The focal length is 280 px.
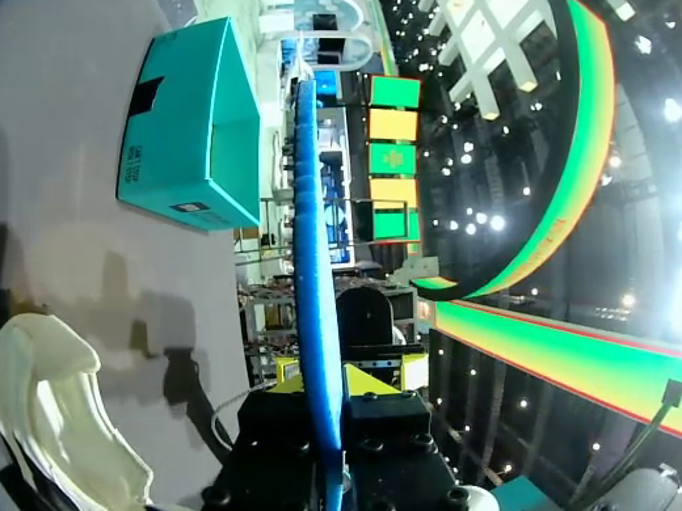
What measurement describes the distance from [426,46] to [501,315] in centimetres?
735.7

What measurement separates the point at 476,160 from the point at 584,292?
12.025ft

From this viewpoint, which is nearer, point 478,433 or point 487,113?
point 487,113

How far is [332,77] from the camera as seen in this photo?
6192mm

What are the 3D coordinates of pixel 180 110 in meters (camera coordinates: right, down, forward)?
(-0.209, -0.189, 0.280)

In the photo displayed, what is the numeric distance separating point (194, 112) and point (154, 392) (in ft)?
1.30

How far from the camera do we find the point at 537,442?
3521 mm

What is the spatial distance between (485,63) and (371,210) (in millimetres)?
4801

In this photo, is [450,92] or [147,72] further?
[450,92]

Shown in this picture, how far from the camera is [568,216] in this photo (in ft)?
9.62

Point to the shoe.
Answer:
(63, 410)

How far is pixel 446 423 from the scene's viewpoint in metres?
6.34

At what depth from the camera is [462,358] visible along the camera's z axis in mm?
6133

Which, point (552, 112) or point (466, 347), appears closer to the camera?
point (552, 112)

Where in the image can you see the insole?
(310, 267)

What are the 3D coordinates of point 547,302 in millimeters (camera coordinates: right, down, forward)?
(3829, 836, 4054)

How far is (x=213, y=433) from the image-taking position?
1.543 ft

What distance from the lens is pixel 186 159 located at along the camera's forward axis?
0.28 m

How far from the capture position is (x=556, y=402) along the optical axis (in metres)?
3.35
